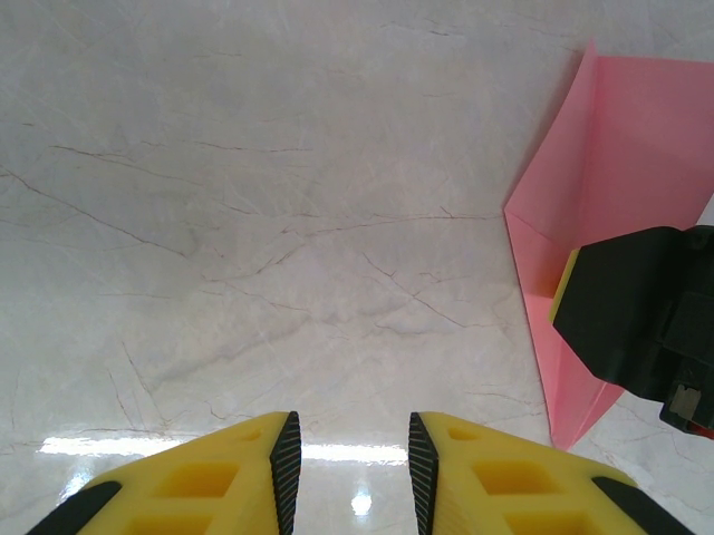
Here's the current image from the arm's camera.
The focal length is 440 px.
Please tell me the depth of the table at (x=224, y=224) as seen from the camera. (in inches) Close to 6.5 in.
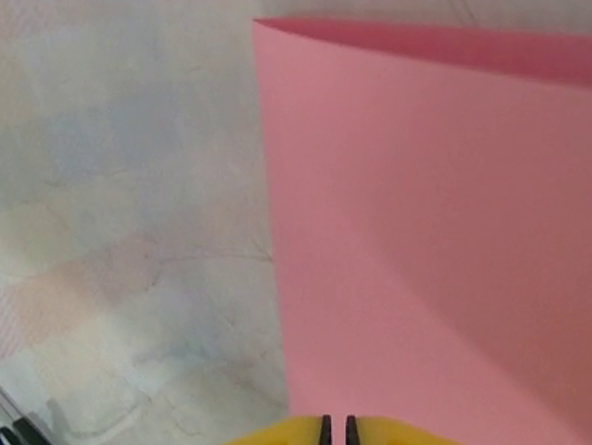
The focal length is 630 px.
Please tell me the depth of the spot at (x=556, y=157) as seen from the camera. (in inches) Close to 3.8 in.
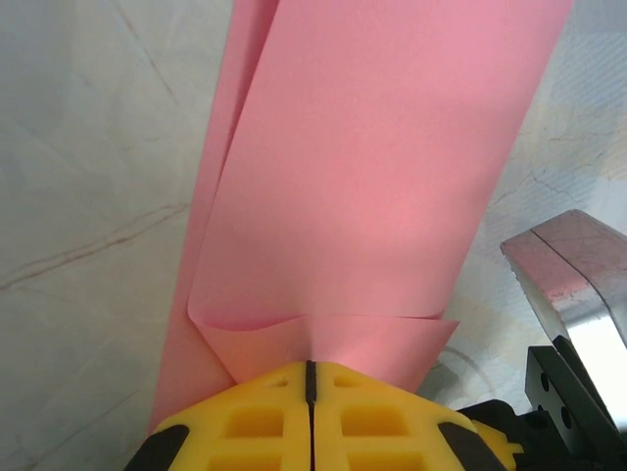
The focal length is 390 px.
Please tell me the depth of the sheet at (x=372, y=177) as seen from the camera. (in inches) Close to 3.4 in.
